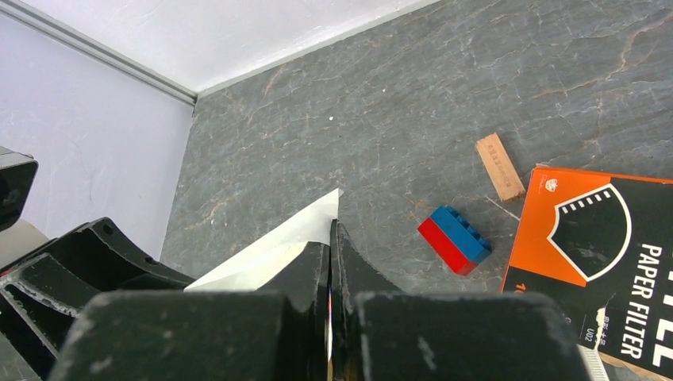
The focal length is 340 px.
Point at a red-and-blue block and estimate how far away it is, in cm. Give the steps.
Pixel: (447, 232)
Edge pixels: (432, 215), (477, 264)
Apparent span = sqrt((477 - 432)^2 + (264 - 215)^2) = 67 px
Physical span ≈ 6.6 cm
Distance from the camera = focal length * physical span / apparent span = 340 * 6.6 / 67 = 33.5 cm
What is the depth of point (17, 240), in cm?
19.0
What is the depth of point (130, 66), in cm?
79.8
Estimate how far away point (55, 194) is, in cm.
69.7
